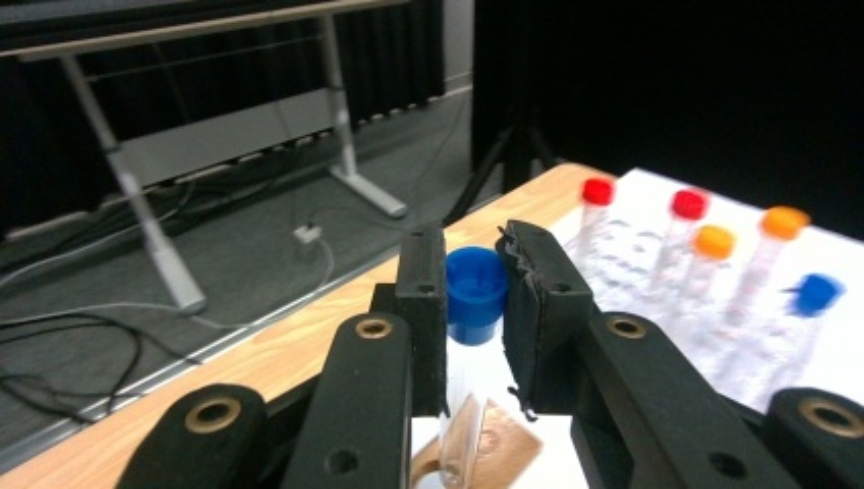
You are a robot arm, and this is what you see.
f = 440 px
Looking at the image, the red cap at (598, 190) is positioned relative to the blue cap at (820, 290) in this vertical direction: up.
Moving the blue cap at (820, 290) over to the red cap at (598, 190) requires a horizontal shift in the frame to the left.
